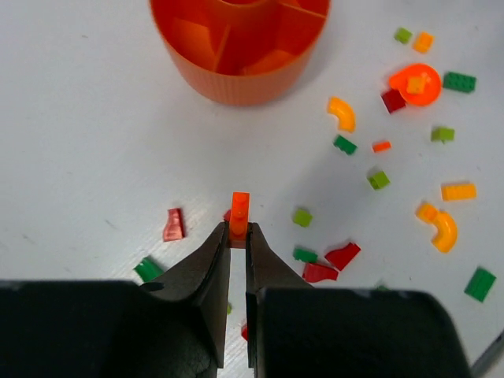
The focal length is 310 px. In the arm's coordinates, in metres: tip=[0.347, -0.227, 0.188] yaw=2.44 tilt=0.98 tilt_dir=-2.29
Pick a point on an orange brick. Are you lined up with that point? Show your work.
Orange brick: pixel (240, 206)
Spot straight below the gripper: (243, 224)
Gap right in the picture ≈ 0.001 m
Gap up in the picture ≈ 0.010 m
Picture right, in the arm's axes = (cos(yaw), sin(yaw)) = (cos(2.44), sin(2.44)) = (-0.764, 0.645)
Picture up, in the arm's axes = (-sin(yaw), cos(yaw)) = (-0.645, -0.764)
Move = gap right * picture right + gap up * picture up = 0.001 * (-0.764, 0.645) + 0.010 * (-0.645, -0.764) = (-0.007, -0.007) m
Goal = tip + move = (0.347, -0.227) + (-0.007, -0.007) = (0.340, -0.234) m
Distance to move = sqrt((-0.007)^2 + (-0.007)^2) = 0.010 m
Lined up (within 0.02 m)? 0.010 < 0.02, so yes
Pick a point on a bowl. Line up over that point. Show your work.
Bowl: pixel (237, 83)
Spot straight below the gripper: (243, 224)
Gap right in the picture ≈ -0.005 m
Gap up in the picture ≈ 0.115 m
Picture right, in the arm's axes = (cos(yaw), sin(yaw)) = (cos(2.44), sin(2.44)) = (-0.764, 0.645)
Picture up, in the arm's axes = (-sin(yaw), cos(yaw)) = (-0.645, -0.764)
Move = gap right * picture right + gap up * picture up = -0.005 * (-0.764, 0.645) + 0.115 * (-0.645, -0.764) = (-0.070, -0.091) m
Goal = tip + move = (0.347, -0.227) + (-0.070, -0.091) = (0.277, -0.318) m
Distance to move = sqrt((-0.070)^2 + (-0.091)^2) = 0.115 m
Lined up to begin with (within 0.02 m)? 0.115 >= 0.02, so no
